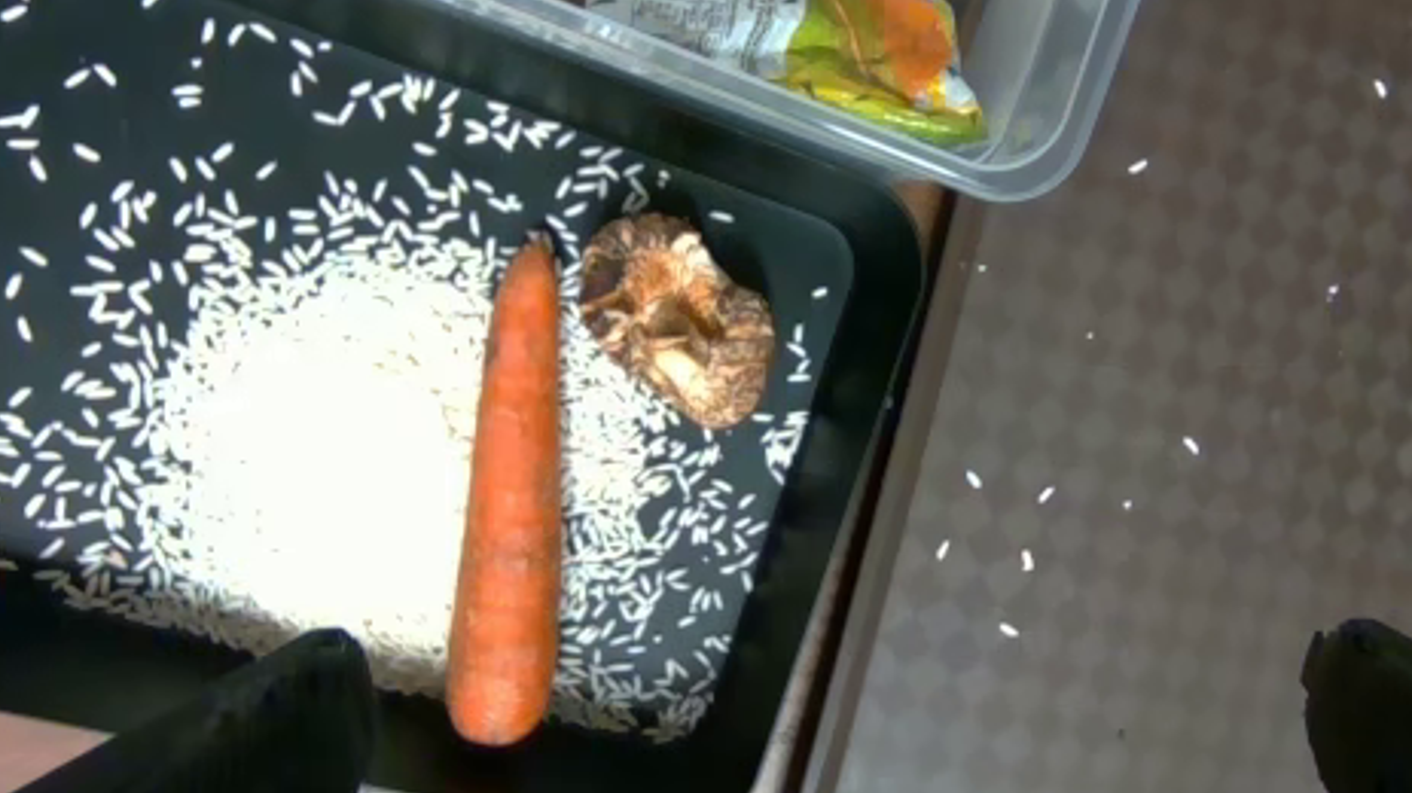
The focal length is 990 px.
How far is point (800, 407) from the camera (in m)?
0.301
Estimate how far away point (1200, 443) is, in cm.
33.1
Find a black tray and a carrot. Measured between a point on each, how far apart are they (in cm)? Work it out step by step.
Black tray: at (4, 651), depth ≈ 24.8 cm
Carrot: at (513, 529), depth ≈ 26.2 cm
Difference in the image plane ≈ 12.8 cm
Depth difference = 26.2 - 24.8 = 1.4 cm
Total distance = √(difference in the image plane² + depth difference²) = √(12.8² + 1.4²) = 12.9 cm
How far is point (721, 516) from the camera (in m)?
0.298
